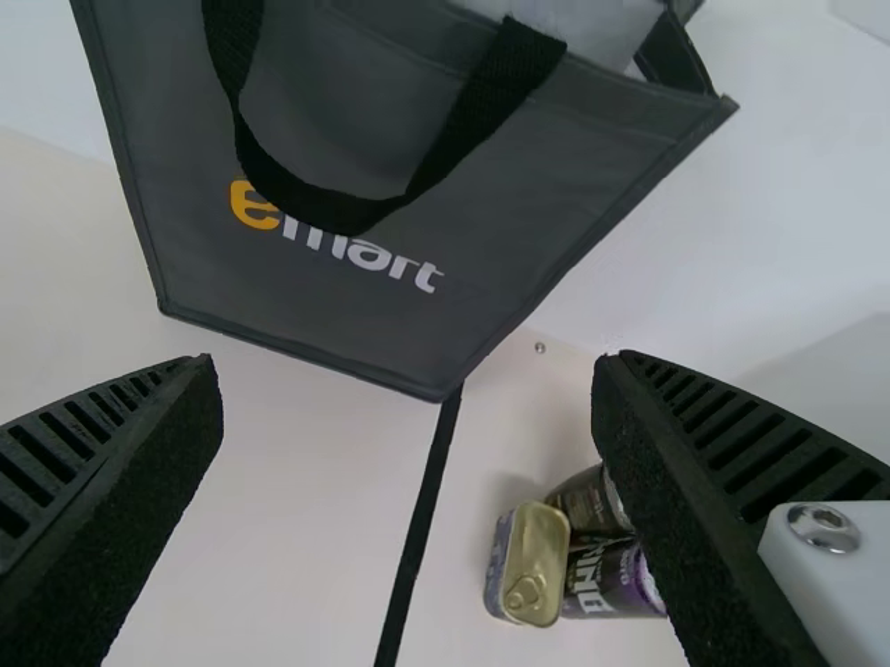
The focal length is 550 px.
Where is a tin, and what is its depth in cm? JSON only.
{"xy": [588, 499], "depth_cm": 47.0}
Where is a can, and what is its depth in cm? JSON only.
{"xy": [530, 549], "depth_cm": 47.8}
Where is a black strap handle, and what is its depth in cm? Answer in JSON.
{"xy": [520, 59], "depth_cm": 20.4}
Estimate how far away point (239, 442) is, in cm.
48.6
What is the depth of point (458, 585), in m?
0.49
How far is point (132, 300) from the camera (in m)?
0.51
